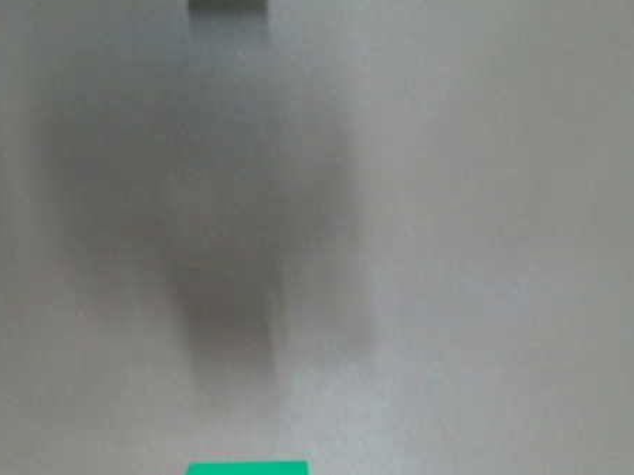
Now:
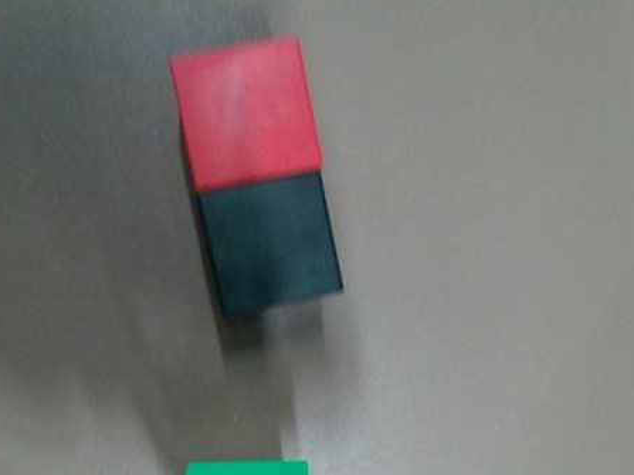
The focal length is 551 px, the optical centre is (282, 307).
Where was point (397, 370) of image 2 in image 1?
[366, 1]
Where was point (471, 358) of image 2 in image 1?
out of view
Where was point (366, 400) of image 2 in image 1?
[339, 24]
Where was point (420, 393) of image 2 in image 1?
[384, 22]
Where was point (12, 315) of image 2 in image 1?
out of view
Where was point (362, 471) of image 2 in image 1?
[334, 84]
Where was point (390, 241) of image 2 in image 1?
out of view
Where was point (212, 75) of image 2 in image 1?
out of view
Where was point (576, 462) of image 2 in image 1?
[520, 95]
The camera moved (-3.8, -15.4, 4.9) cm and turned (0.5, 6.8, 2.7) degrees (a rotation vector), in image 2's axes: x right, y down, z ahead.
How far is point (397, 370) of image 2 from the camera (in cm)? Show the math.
In image 1: (366, 1)
Lens distortion: small
With the camera's turn undone = (366, 1) rotated by (-0.5, -6.8, -2.7) degrees = (286, 8)
Shift in y = 8 - 370 = -362 px
Pixels from centre = 8 - 307 = -299 px
Depth = (focal length * move down - pixels from centre * move ahead) / shift = (551 * (-15.4) - (-299) * 4.9) / (-362) = (-8485.4 - (-1465.1)) / (-362) = -7020.3 / (-362) = 19.4 cm
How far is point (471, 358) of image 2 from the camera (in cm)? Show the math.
In image 1: out of view, so can't triangulate
Depth: about 19.4 cm
